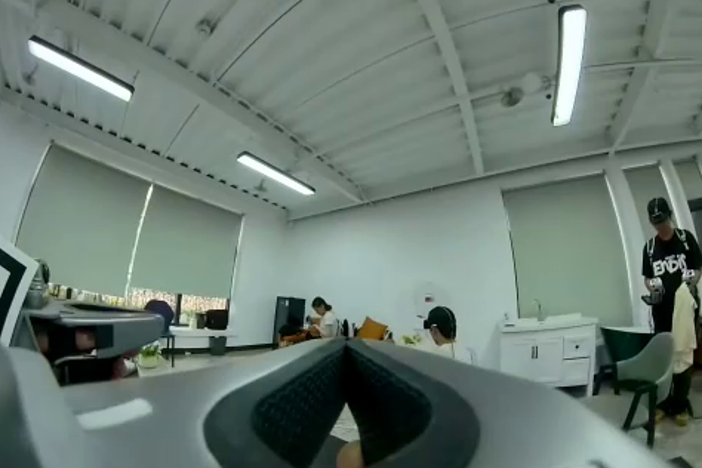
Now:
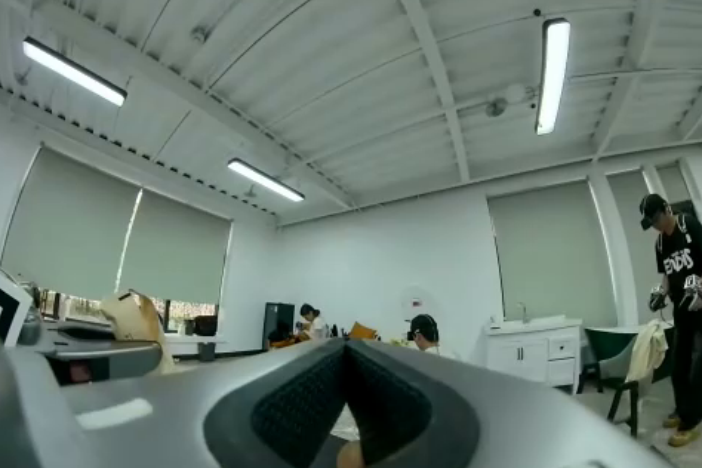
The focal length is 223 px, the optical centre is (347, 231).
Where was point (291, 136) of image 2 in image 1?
[300, 129]
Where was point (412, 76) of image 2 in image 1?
[424, 64]
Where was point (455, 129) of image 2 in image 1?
[469, 120]
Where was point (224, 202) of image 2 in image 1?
[234, 196]
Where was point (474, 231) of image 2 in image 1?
[488, 226]
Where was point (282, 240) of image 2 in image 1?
[293, 234]
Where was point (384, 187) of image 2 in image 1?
[396, 180]
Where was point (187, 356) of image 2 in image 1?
[198, 349]
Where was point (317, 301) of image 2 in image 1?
[329, 295]
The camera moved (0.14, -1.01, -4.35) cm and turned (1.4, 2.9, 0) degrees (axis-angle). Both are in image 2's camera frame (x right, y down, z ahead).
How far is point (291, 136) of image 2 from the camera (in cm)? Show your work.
Same point in image 1: (300, 129)
Lens distortion: small
With the camera's turn undone = (300, 129) rotated by (-1.4, -2.9, 0) degrees = (289, 134)
Shift in x = 289 - 291 = -2 px, too small to triangulate
Depth by eye ≈ 232.0 cm
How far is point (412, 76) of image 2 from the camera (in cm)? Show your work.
Same point in image 1: (424, 64)
Lens distortion: too large to triangulate
Depth by eye ≈ 157.5 cm
